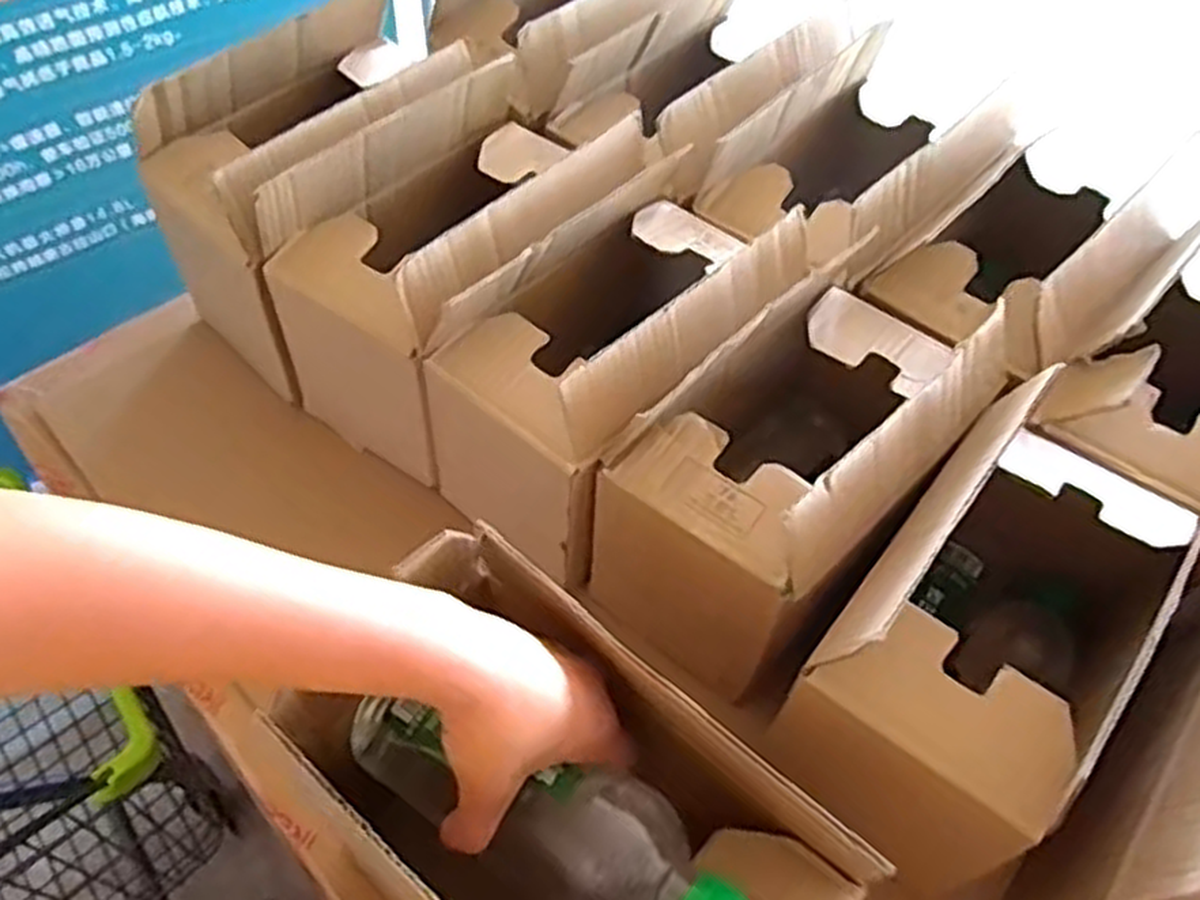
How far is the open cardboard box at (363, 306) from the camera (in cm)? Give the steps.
Endpoints: (504, 56), (409, 475)
Actual size: about 31.8 cm
Size in pixels = sqrt((504 - 409)^2 + (475 - 56)^2) = 430 px
Focal length: about 910 px
Depth = focal length * actual size / size in pixels = 910 * 31.8 / 430 = 67.3 cm
